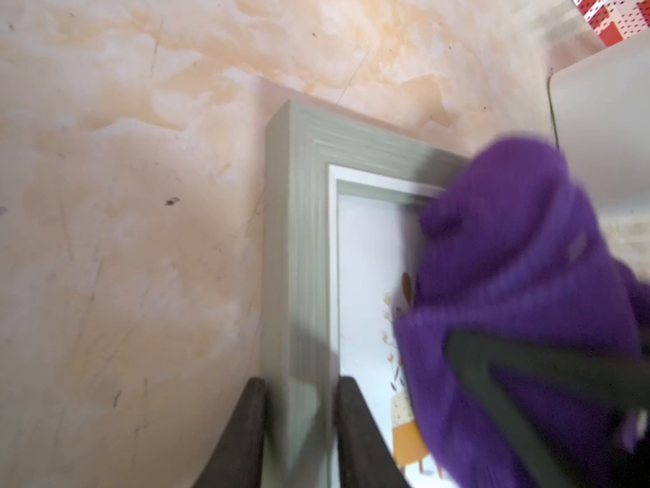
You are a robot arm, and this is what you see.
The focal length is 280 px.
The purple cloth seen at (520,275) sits 98 mm from the camera.
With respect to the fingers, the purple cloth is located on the right.
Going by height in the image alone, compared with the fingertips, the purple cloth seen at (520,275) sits higher.
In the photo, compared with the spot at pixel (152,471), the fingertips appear higher.
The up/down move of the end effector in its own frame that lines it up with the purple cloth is 31 mm up.
